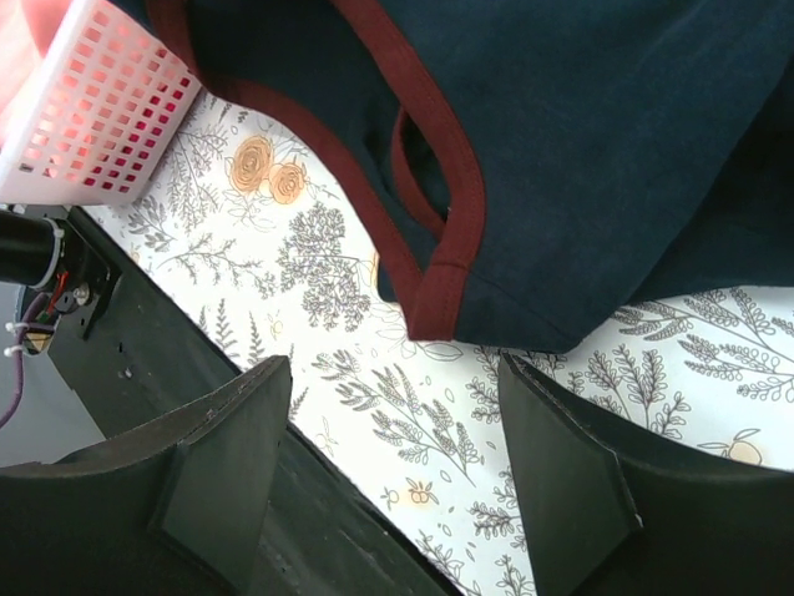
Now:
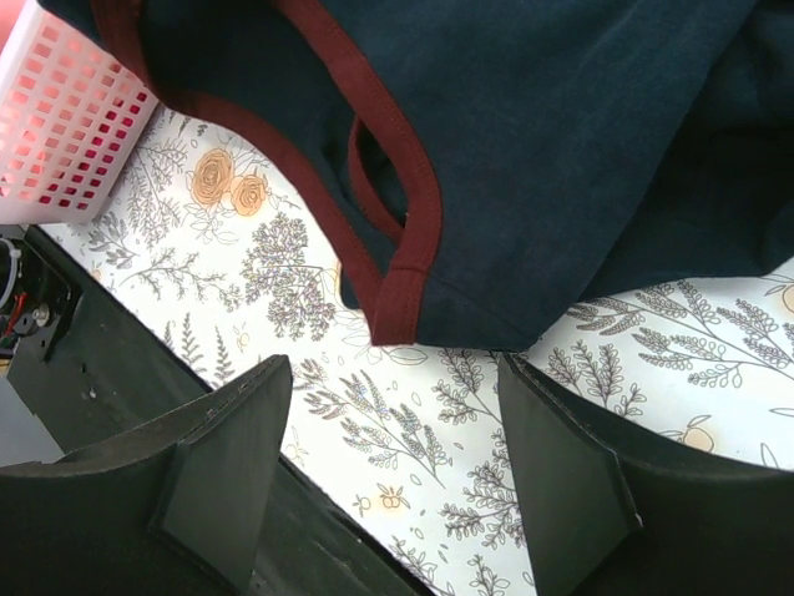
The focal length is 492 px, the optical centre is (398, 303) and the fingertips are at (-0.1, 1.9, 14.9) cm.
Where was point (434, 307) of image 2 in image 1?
[474, 304]
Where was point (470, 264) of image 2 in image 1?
[513, 262]
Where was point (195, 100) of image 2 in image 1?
[237, 87]
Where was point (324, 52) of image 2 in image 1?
[371, 42]
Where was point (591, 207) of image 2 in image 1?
[645, 208]
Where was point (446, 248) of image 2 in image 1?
[489, 245]
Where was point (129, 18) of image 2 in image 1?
[178, 2]
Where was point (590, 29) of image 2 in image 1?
[654, 22]
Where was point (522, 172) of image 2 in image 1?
[573, 170]
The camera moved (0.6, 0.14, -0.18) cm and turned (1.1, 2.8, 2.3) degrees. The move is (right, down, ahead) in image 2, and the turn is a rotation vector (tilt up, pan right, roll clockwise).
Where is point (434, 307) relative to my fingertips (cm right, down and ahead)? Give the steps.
Same point in image 1: (474, 304)
Lens distortion: small
Without the rotation = (474, 304) rotated by (-1.1, -2.8, -2.3) degrees = (450, 311)
Parallax in x = 450 - 434 = 16 px
Pixels from centre = 450 - 398 = 52 px
Depth = (focal length × move right - pixels from centre × move ahead) / parallax = (492 × 0.6 - 52 × (-0.18)) / 16 = (295.2 - (-9.36)) / 16 = 304.56 / 16 = 19.0 cm
Right of the camera = (x - centre x) × depth / focal length = (434 - 398) × 19.0 / 492 = 1.4 cm
Down from the camera = (y - centre y) × depth / focal length = (307 - 303) × 19.0 / 492 = 0.2 cm
From the fingertips = (right, down, depth) - fingertips = (1.4, 0.2, 19.0) - (-0.1, 1.9, 14.9) = (1.5, -1.7, 4.1) cm
Is that point where the fingertips would close? no
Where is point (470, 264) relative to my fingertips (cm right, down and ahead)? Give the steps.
Same point in image 1: (513, 262)
Lens distortion: small
Without the rotation = (513, 262) rotated by (-1.1, -2.8, -2.3) degrees = (486, 268)
Parallax in x = 486 - 470 = 16 px
Pixels from centre = 486 - 398 = 88 px
Depth = (focal length × move right - pixels from centre × move ahead) / parallax = (492 × 0.6 - 88 × (-0.18)) / 16 = (295.2 - (-15.84)) / 16 = 311.04 / 16 = 19.4 cm
Right of the camera = (x - centre x) × depth / focal length = (470 - 398) × 19.4 / 492 = 2.8 cm
Down from the camera = (y - centre y) × depth / focal length = (264 - 303) × 19.4 / 492 = -1.5 cm
From the fingertips = (right, down, depth) - fingertips = (2.8, -1.5, 19.4) - (-0.1, 1.9, 14.9) = (2.9, -3.4, 4.5) cm
Is that point where the fingertips would close? no
